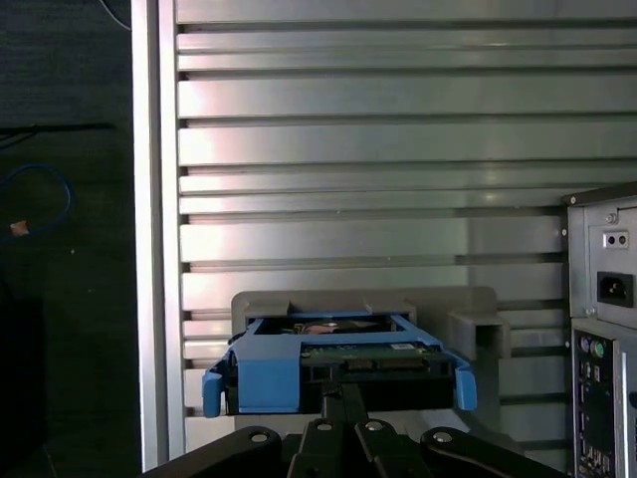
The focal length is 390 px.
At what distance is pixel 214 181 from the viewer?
32.6 centimetres

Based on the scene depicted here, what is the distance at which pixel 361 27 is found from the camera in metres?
0.329

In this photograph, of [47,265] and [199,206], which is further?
[47,265]

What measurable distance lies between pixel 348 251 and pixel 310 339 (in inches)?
5.11

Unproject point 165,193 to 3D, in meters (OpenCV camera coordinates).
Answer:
(-0.127, -0.042, 0.324)

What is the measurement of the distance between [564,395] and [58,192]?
51.23 inches

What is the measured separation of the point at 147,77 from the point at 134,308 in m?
0.961

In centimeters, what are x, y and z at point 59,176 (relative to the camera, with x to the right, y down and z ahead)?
(-76.4, -19.8, 114.6)

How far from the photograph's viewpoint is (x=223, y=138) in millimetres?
326

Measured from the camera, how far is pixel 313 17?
328 millimetres

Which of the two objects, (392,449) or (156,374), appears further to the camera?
(156,374)

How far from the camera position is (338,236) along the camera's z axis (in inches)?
12.91

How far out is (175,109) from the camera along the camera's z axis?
325mm

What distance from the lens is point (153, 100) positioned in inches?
12.84

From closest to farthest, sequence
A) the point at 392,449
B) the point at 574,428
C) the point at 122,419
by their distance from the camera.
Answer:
the point at 392,449 → the point at 574,428 → the point at 122,419

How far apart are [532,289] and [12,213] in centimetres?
135.3

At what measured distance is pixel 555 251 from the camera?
1.087ft

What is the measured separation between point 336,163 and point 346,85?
0.219 ft

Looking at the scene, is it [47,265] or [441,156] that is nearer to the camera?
[441,156]

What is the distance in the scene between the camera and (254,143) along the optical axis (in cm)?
32.7

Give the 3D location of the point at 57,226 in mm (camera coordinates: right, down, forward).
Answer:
(-767, -51, 1142)

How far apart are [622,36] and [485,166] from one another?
16.4 centimetres

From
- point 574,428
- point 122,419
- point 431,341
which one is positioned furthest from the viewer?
point 122,419
